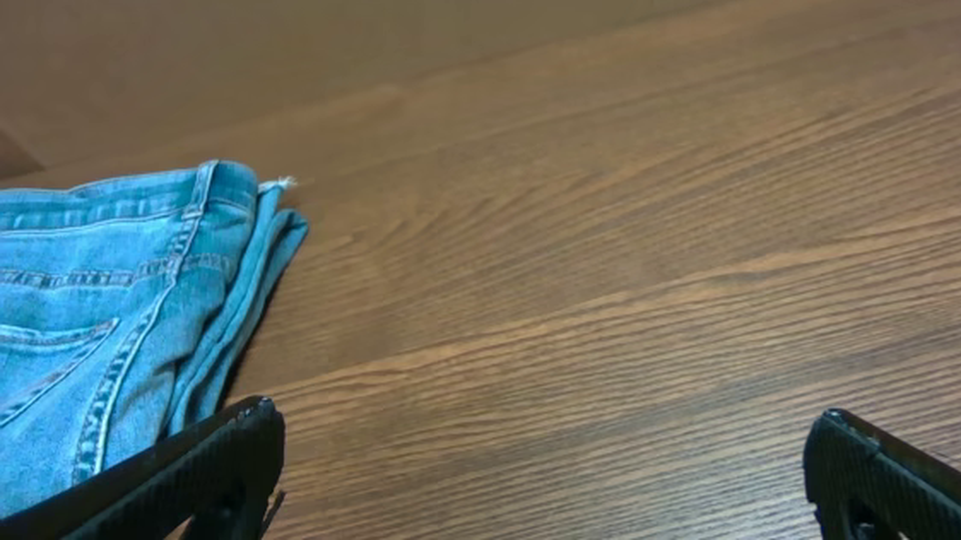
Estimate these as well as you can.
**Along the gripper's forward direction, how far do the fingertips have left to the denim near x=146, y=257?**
22.2 cm

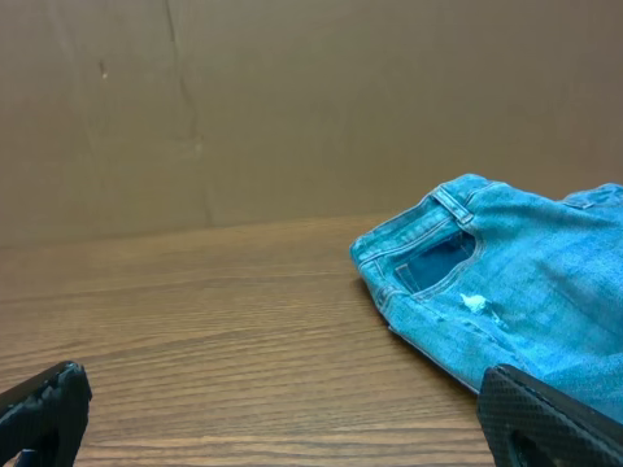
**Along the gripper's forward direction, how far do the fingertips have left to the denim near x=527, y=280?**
21.2 cm

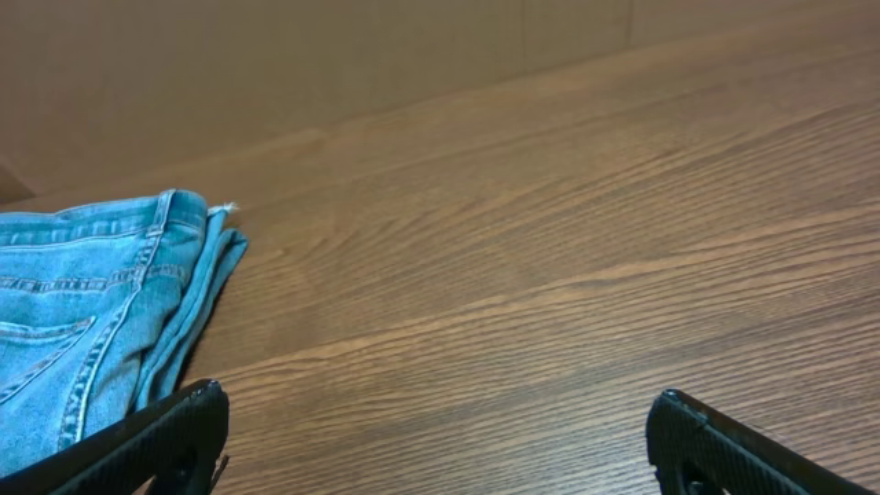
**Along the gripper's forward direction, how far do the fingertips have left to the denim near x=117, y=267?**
22.1 cm

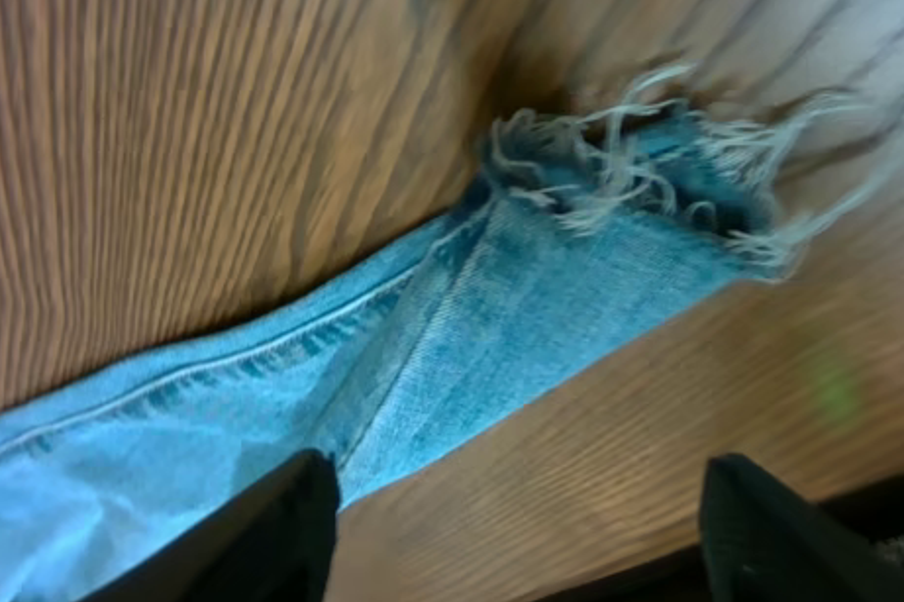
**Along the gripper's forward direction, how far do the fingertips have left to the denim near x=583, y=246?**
5.0 cm

